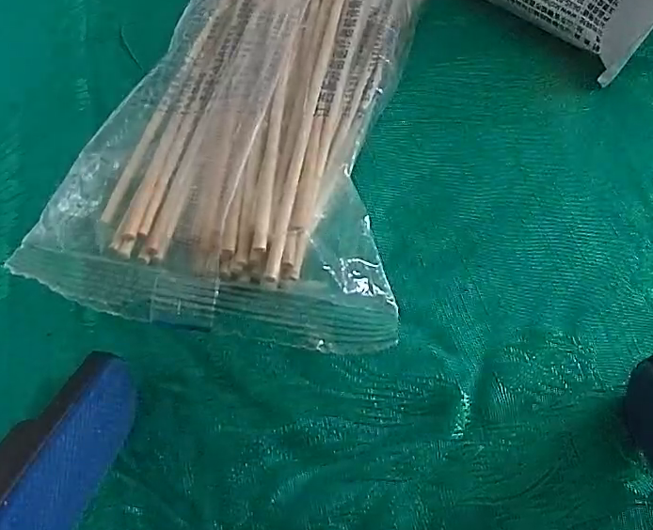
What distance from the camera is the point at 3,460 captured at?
7.8 cm

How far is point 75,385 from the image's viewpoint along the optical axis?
101 millimetres

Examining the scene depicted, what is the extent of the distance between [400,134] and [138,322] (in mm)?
81

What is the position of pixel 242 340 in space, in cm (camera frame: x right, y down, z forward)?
(-1.8, 1.6, 12.3)

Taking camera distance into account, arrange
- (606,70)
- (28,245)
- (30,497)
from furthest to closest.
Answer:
(606,70)
(28,245)
(30,497)

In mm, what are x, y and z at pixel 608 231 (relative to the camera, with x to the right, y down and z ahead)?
(68, -7, 129)

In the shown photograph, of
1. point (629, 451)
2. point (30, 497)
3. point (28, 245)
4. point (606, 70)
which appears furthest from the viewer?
point (606, 70)

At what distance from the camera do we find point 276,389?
11.7 centimetres

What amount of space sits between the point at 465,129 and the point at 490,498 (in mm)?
93

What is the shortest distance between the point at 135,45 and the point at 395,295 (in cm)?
12.2

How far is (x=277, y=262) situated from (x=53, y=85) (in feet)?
0.366

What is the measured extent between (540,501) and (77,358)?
0.102 meters

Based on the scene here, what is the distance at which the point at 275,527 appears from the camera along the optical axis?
103 mm

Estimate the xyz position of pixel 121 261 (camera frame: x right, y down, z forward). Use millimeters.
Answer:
(-44, 0, 121)

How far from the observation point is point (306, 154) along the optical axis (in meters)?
0.124

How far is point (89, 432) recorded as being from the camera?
0.318ft

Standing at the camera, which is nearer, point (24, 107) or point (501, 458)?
point (501, 458)

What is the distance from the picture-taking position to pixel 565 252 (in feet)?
0.418

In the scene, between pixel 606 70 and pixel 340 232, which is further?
pixel 606 70

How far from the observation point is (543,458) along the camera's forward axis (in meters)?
0.105

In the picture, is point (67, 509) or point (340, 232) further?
point (340, 232)

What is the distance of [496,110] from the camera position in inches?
5.92

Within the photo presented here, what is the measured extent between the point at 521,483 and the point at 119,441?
7.9 cm
